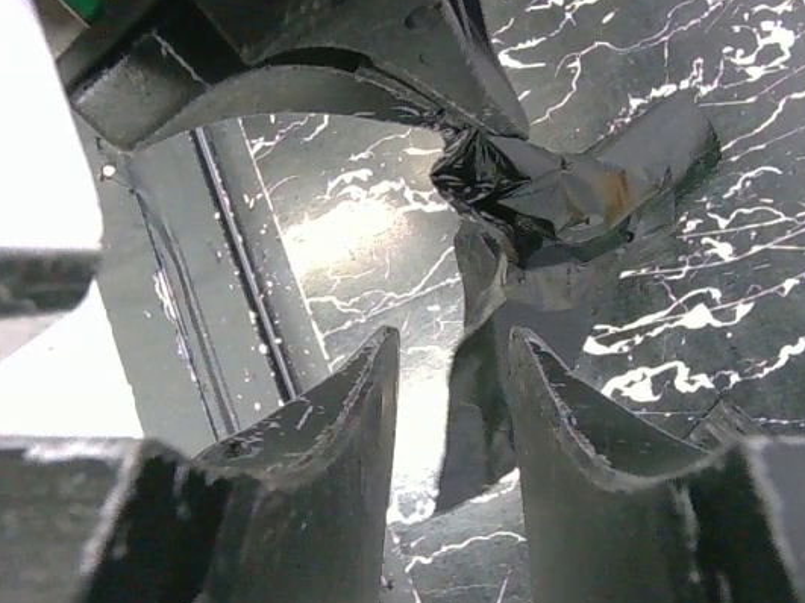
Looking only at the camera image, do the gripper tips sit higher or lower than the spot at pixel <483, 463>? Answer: The gripper tips are higher in the camera image.
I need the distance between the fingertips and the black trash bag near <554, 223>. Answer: Something like 0.063 m.
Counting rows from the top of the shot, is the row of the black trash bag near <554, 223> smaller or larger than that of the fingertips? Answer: The row number is smaller for the black trash bag near <554, 223>.
